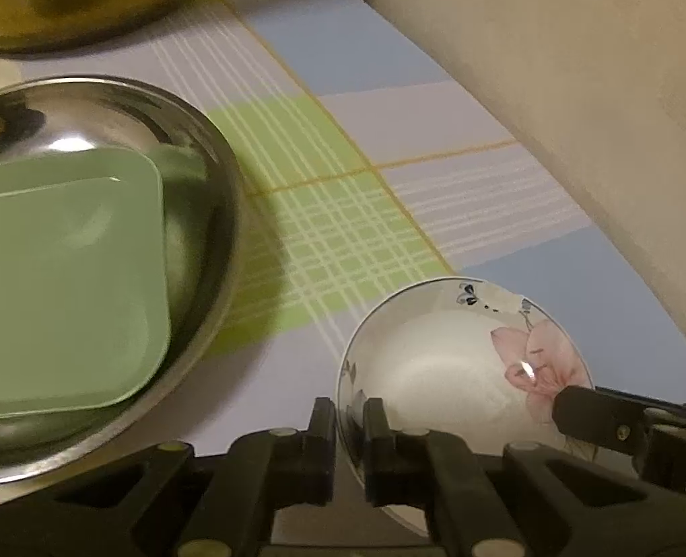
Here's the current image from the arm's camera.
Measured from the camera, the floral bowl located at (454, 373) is 193 millimeters away.
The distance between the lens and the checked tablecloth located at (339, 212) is 255 millimeters.
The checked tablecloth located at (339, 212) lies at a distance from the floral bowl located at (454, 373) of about 105 millimeters.
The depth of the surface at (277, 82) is 311 millimeters.
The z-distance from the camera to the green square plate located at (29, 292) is 192 millimeters.
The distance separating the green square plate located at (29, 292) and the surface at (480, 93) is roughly 324 millimeters.
